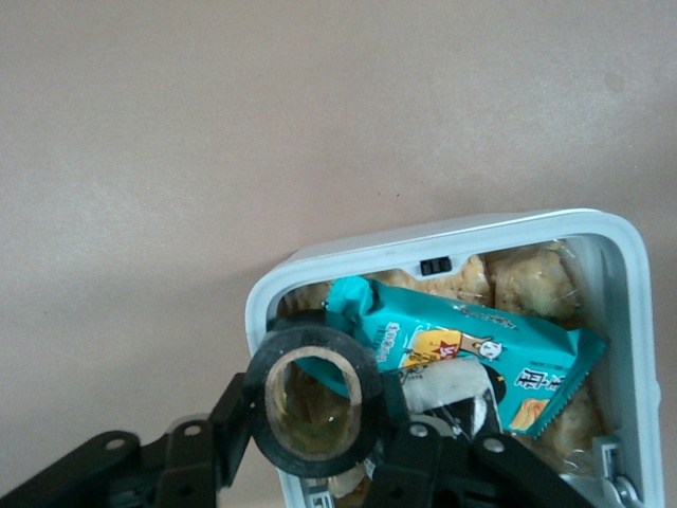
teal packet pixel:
(465, 349)
